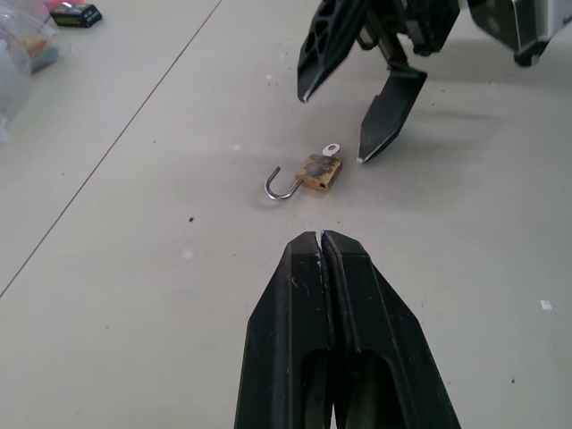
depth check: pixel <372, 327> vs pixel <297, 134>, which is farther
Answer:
That's pixel <297, 134>.
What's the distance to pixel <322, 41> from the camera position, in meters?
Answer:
Around 0.173 metres.
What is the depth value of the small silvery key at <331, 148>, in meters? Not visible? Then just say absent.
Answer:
The small silvery key at <331, 148> sits about 0.243 metres away.
